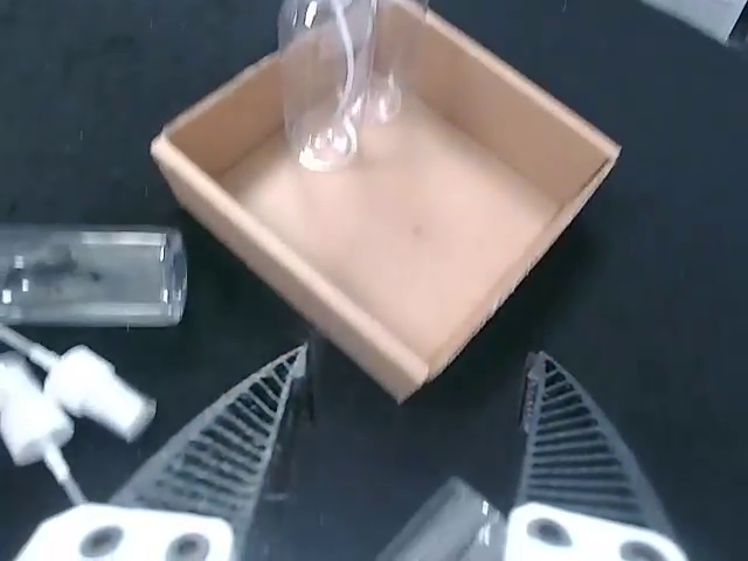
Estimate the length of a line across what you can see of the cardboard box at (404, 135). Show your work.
Actual size ≈ 15.9 cm
Opposite edges: (270, 286), (483, 48)
Size in the image = √((483 - 270)² + (286 - 48)²) = 319 px
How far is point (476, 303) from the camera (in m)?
0.265
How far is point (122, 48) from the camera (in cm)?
31.0
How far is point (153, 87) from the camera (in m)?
0.301
